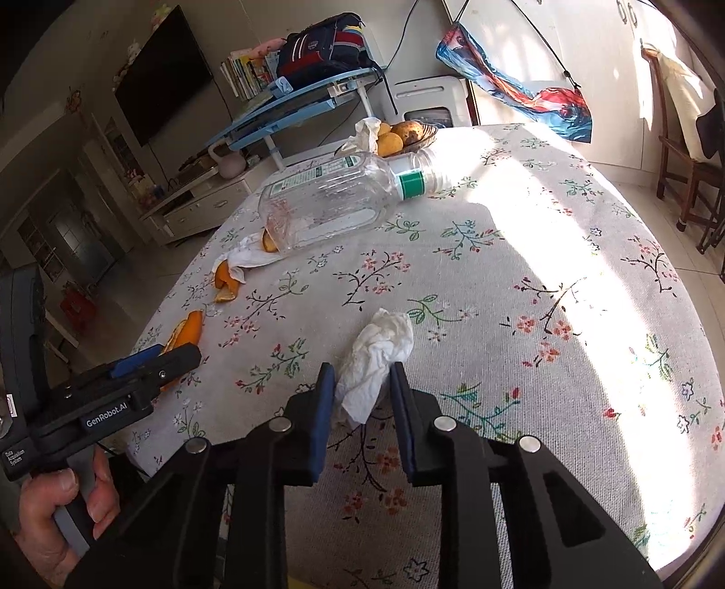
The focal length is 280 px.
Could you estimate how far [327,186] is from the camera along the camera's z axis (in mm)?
195

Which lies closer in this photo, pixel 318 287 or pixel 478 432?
pixel 478 432

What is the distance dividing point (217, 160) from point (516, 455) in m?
1.702

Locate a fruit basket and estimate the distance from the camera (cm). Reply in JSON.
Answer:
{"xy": [408, 134], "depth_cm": 32.3}

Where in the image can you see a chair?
[680, 172]

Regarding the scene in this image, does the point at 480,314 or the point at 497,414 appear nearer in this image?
the point at 497,414

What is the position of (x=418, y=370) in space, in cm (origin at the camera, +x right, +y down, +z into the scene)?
(2.6, 3.1, 12.7)

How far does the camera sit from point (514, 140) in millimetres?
268

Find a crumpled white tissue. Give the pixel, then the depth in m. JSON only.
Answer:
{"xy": [381, 345], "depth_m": 0.123}

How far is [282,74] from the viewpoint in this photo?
74.3cm

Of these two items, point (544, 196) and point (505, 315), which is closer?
point (505, 315)

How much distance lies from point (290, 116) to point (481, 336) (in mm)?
1099

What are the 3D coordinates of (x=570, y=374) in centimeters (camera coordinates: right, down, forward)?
(9.1, 3.1, 9.4)

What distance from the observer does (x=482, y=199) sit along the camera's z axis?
0.673ft

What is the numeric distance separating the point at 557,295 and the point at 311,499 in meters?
0.156

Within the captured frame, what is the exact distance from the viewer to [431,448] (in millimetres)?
69

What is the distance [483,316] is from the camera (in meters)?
0.134

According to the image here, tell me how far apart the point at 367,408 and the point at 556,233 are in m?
0.163

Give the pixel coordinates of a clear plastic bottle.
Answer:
[326,204]

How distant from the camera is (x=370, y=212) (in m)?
0.218

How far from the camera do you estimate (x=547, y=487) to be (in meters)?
0.049
